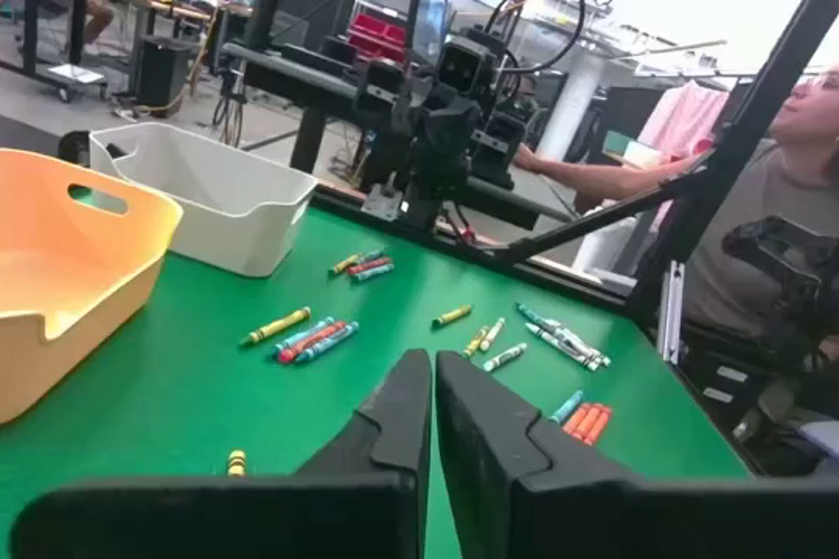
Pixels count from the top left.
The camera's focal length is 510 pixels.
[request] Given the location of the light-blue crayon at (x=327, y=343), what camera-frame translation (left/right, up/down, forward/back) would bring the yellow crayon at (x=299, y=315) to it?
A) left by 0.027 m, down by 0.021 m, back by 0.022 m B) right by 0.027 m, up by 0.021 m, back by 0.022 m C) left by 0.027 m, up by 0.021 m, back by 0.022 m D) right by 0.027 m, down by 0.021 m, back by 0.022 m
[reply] D)
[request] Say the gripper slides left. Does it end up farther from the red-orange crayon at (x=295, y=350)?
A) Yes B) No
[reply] B)
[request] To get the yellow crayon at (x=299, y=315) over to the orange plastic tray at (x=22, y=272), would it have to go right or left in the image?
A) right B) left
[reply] B)
